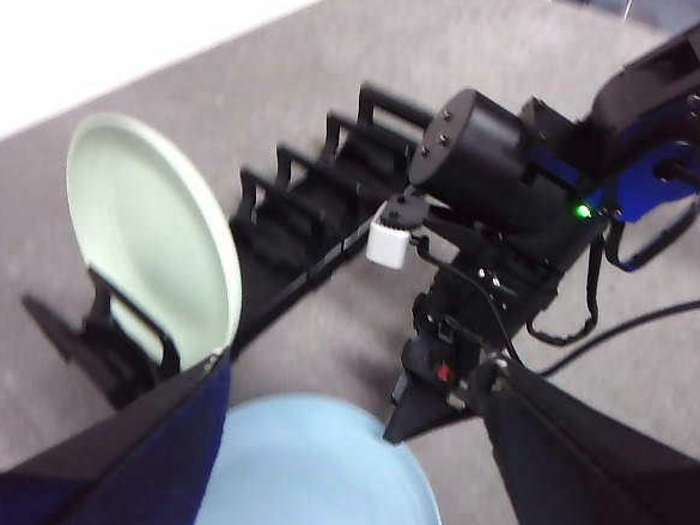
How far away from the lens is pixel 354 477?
395 millimetres

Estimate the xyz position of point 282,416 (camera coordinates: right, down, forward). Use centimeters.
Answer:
(-5.1, 11.8, 41.6)

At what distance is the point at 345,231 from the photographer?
51.8 centimetres

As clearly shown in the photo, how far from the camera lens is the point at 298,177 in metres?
0.578

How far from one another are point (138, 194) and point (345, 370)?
0.712 feet

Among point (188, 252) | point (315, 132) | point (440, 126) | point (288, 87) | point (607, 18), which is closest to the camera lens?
point (440, 126)

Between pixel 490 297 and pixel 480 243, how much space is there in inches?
1.23

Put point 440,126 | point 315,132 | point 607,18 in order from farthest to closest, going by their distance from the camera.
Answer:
point 607,18, point 315,132, point 440,126

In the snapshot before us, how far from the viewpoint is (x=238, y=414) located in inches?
16.19

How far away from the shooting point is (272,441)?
1.358 ft

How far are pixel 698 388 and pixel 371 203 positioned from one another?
314 millimetres

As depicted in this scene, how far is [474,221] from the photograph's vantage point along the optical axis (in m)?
0.312

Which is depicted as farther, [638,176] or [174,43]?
[174,43]

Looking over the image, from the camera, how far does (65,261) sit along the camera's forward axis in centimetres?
54.4

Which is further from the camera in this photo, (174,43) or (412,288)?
(174,43)

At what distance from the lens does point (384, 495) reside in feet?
1.254

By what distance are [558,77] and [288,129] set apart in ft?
1.210

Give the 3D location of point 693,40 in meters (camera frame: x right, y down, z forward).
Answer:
(0.151, -0.098, 0.237)

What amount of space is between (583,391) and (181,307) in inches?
12.92

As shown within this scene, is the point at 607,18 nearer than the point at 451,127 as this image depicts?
No

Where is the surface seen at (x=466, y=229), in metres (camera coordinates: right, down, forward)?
(0.066, -0.019, 0.307)

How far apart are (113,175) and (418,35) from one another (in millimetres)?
555

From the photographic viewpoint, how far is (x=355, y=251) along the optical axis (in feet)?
1.751
